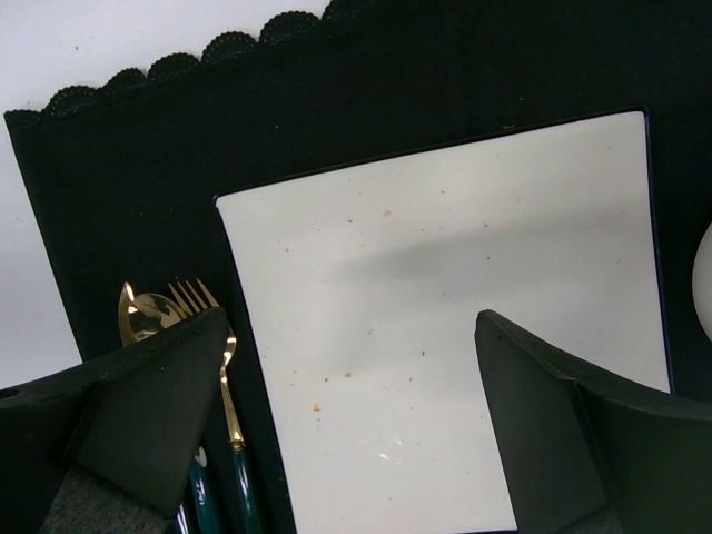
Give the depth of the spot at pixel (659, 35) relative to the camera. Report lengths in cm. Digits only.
20.5
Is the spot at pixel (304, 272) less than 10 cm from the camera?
No.
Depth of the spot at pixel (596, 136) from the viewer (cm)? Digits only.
20.4
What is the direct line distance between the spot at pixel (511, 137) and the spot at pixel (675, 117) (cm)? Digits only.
7.9
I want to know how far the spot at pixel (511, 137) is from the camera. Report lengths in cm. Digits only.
21.2
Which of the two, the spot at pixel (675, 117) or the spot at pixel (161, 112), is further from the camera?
spot at pixel (161, 112)
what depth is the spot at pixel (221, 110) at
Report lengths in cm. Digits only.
24.1
